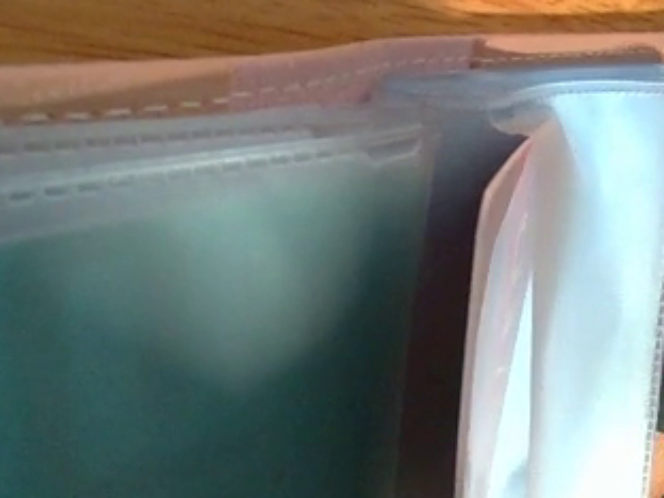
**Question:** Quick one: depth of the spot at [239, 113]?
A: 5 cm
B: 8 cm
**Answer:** B: 8 cm

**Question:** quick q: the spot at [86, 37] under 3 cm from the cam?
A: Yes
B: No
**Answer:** B: No

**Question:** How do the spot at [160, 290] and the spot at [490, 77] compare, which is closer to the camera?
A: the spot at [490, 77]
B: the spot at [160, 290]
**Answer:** B: the spot at [160, 290]

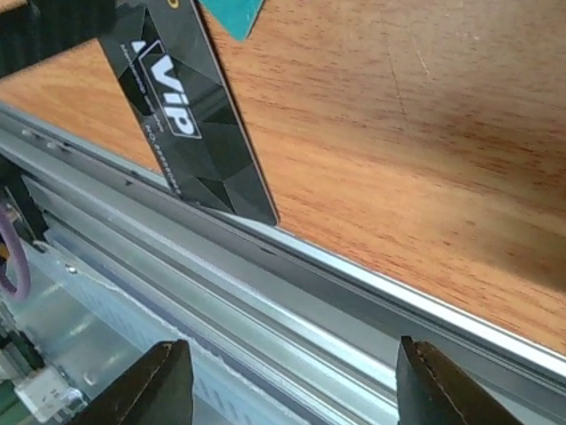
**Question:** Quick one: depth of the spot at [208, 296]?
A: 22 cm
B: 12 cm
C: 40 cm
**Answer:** A: 22 cm

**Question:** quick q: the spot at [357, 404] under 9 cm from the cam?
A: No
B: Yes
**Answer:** A: No

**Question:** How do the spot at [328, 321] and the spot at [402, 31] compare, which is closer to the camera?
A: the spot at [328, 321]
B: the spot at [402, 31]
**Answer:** B: the spot at [402, 31]

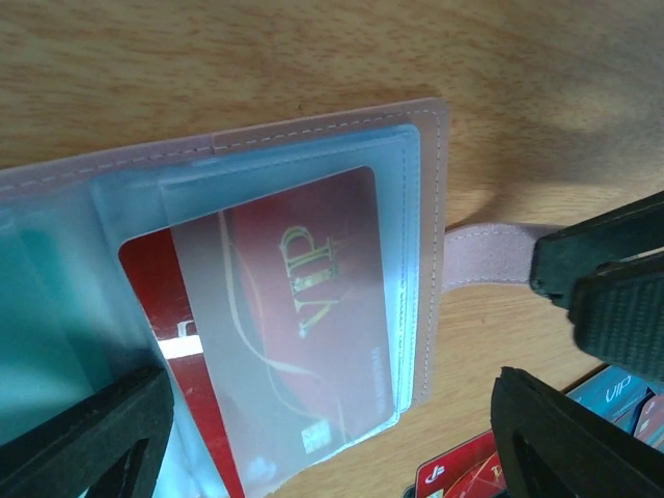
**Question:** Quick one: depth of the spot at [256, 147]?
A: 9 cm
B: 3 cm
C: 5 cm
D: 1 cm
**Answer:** A: 9 cm

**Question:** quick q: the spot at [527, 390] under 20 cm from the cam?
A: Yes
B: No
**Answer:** A: Yes

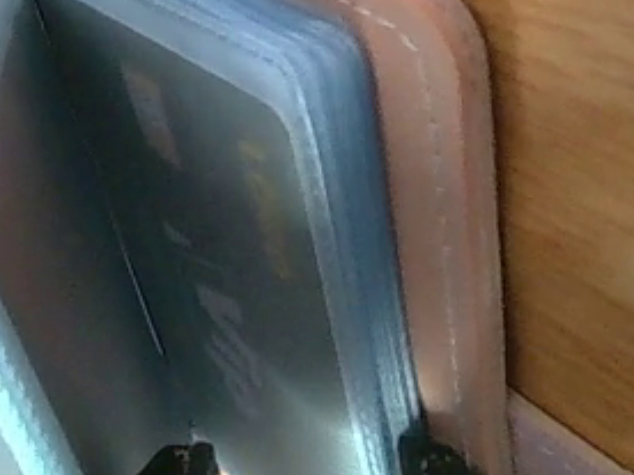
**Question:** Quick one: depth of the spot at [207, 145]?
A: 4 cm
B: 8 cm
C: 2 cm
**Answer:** B: 8 cm

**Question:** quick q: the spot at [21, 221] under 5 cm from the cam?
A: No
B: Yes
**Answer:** A: No

